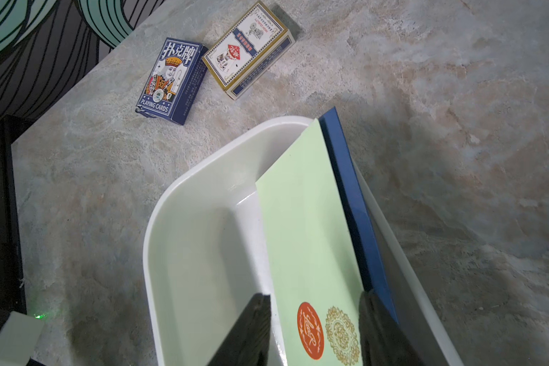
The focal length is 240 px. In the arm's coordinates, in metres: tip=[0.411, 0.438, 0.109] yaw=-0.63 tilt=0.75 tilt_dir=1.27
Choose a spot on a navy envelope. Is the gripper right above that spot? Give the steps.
Navy envelope: pixel (350, 193)
Where the gripper would land: (328, 288)
Offset right in the image ~ 0.014 m
Offset up in the image ~ 0.044 m
Image right, in the arm's axes = (cos(yaw), sin(yaw)) = (cos(-0.63), sin(-0.63)) = (0.808, -0.589)
Image up, in the arm's axes = (-sin(yaw), cos(yaw)) = (0.589, 0.808)
Move = offset right * image right + offset up * image up = 0.014 * (0.808, -0.589) + 0.044 * (0.589, 0.808) = (0.037, 0.027) m
Target = tip + move = (0.411, 0.438) + (0.037, 0.027) = (0.448, 0.465) m
Length of the move = sqrt(0.037**2 + 0.027**2) = 0.046 m
Lined up (within 0.02 m)? 0.046 >= 0.02, so no
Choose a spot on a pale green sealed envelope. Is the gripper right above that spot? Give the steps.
Pale green sealed envelope: pixel (309, 245)
Where the gripper would land: (328, 288)
Offset right in the image ~ -0.014 m
Offset up in the image ~ 0.019 m
Image right, in the arm's axes = (cos(yaw), sin(yaw)) = (cos(-0.63), sin(-0.63)) = (0.808, -0.589)
Image up, in the arm's axes = (-sin(yaw), cos(yaw)) = (0.589, 0.808)
Move = offset right * image right + offset up * image up = -0.014 * (0.808, -0.589) + 0.019 * (0.589, 0.808) = (0.000, 0.024) m
Target = tip + move = (0.411, 0.438) + (0.000, 0.024) = (0.411, 0.462) m
Length of the move = sqrt(0.000**2 + 0.024**2) = 0.024 m
Lined up (within 0.02 m)? 0.024 >= 0.02, so no
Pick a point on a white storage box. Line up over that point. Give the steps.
White storage box: pixel (197, 237)
Where the gripper would land: (328, 288)
Offset right in the image ~ -0.129 m
Offset up in the image ~ 0.020 m
Image right, in the arm's axes = (cos(yaw), sin(yaw)) = (cos(-0.63), sin(-0.63)) = (0.808, -0.589)
Image up, in the arm's axes = (-sin(yaw), cos(yaw)) = (0.589, 0.808)
Move = offset right * image right + offset up * image up = -0.129 * (0.808, -0.589) + 0.020 * (0.589, 0.808) = (-0.092, 0.092) m
Target = tip + move = (0.411, 0.438) + (-0.092, 0.092) = (0.319, 0.530) m
Length of the move = sqrt((-0.092)**2 + 0.092**2) = 0.130 m
Lined up before the move (within 0.02 m)? 0.130 >= 0.02, so no
